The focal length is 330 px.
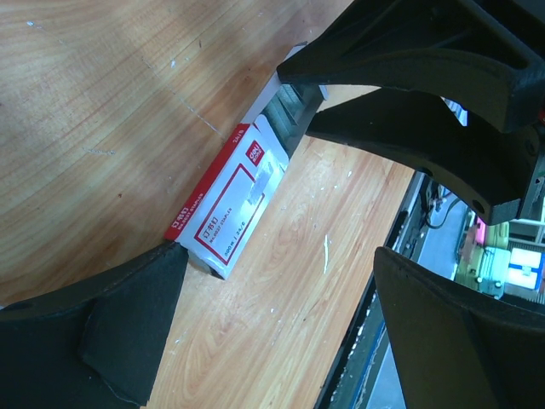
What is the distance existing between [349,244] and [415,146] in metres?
0.155

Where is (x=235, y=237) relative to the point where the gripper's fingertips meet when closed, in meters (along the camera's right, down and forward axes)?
(-0.020, -0.004, 0.015)

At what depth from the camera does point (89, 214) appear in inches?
4.66

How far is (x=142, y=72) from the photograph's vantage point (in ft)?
0.413

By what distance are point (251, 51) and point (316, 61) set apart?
0.034 m

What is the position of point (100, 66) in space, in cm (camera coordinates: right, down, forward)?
(-6.1, -4.9, 11.4)

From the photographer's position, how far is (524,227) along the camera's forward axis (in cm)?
412.6

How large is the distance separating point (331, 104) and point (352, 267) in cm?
16.0

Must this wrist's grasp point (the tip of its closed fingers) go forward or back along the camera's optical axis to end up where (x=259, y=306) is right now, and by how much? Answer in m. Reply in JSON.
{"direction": "forward", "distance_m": 0.061}

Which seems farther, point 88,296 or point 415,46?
point 415,46

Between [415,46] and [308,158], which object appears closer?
[415,46]

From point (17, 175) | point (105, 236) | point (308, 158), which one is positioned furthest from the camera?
point (308, 158)

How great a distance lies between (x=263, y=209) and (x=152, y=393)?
0.335 ft

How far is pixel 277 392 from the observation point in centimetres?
24.4

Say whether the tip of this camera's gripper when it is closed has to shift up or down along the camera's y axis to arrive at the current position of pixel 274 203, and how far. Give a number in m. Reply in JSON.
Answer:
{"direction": "up", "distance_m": 0.021}

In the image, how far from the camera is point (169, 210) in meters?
0.145

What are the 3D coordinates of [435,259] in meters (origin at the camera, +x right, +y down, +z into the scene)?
(0.320, 0.105, 0.671)

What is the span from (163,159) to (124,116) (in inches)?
0.92

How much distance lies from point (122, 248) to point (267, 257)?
98 mm

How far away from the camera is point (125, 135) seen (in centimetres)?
12.4

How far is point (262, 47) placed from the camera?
176mm

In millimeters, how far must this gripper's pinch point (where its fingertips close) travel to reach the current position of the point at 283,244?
72

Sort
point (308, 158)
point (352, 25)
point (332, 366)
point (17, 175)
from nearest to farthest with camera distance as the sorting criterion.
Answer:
point (17, 175) → point (352, 25) → point (308, 158) → point (332, 366)

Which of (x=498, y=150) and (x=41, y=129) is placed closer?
(x=41, y=129)

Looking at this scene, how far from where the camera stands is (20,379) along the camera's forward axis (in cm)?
6.1

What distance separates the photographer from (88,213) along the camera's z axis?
11.8 cm

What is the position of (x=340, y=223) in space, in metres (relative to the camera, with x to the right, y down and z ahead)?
(0.054, 0.014, 0.287)
